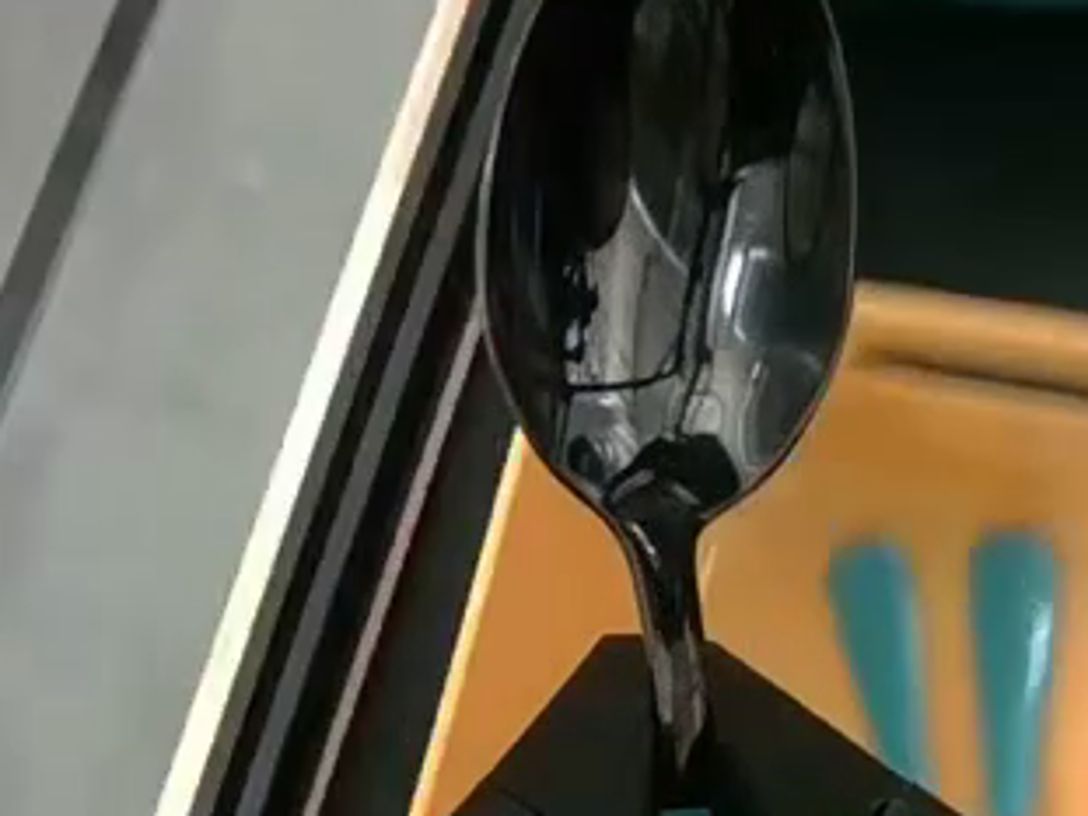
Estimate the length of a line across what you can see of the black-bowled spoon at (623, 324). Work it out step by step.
Real size ≈ 3.0 cm
Endpoints: (487, 317), (843, 337)
Apparent size = √((843 - 487)² + (337 - 317)²) = 357 px
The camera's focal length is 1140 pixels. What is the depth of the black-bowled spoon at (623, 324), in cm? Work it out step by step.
Distance from the camera = focal length × real size / apparent size = 1140 × 3.0 / 357 = 9.6 cm
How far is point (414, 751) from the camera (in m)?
0.271
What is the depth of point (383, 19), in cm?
136.0
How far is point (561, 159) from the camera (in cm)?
9.4
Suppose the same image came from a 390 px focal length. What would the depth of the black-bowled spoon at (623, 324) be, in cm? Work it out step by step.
Distance from the camera = focal length × real size / apparent size = 390 × 3.0 / 357 = 3.3 cm
